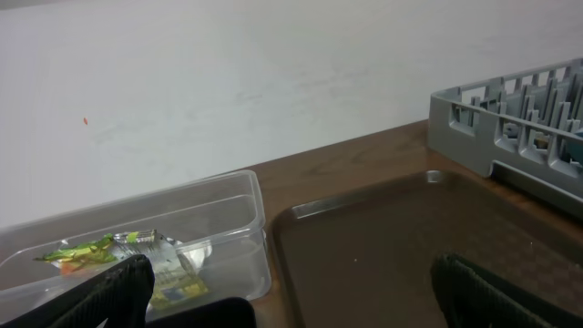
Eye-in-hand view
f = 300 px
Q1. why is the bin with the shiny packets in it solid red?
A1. It isn't red, it's clear plastic.

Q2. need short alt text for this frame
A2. Clear bin, brown tray and grey rack on a table

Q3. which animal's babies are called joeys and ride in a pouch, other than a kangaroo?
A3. Koalas do, and so do other marsupials like wallabies and wombats.

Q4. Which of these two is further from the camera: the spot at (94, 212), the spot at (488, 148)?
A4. spot at (488, 148)

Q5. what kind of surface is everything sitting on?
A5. a dark brown wood-look tabletop

